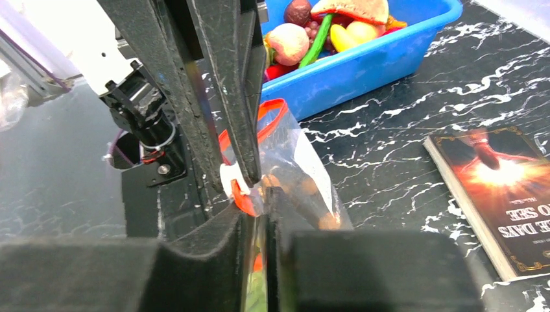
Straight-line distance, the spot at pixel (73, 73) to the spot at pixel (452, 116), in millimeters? 811 mm
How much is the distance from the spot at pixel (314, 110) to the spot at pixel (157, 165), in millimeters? 286 mm
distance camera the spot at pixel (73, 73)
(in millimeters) 663 mm
